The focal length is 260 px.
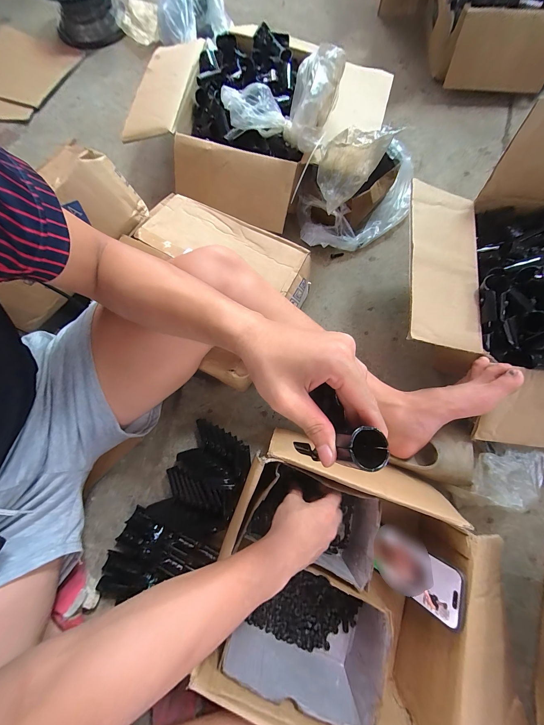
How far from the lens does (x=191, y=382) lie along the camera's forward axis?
55.8cm

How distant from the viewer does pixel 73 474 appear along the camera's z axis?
39.8 cm

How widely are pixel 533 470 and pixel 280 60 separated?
3.126 ft

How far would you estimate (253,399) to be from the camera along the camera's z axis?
0.541 meters

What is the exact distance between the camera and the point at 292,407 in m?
0.199

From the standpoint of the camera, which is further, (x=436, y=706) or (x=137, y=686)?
(x=436, y=706)

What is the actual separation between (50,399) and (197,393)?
0.238 m

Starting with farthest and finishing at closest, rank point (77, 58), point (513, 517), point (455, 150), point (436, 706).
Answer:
point (77, 58), point (455, 150), point (513, 517), point (436, 706)

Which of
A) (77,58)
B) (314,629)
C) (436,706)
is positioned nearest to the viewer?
(436,706)

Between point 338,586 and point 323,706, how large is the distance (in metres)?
0.139

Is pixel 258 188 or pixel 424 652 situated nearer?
pixel 424 652

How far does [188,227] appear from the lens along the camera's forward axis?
1.612 ft

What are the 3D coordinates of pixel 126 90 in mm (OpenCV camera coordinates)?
(-455, -851, 789)

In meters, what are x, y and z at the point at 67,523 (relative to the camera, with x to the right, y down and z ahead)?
(-0.310, 0.243, 0.401)

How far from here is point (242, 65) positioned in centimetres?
56.8

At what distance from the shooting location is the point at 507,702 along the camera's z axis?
342 mm

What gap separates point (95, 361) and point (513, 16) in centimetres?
115.8

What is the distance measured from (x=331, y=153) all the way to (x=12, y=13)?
1406 mm

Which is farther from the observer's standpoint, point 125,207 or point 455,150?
point 455,150

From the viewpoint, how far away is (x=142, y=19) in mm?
853

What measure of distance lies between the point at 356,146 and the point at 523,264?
34.0 cm

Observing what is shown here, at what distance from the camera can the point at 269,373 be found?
20.3cm

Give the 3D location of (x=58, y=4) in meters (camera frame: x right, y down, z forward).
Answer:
(-0.704, -1.184, 0.832)
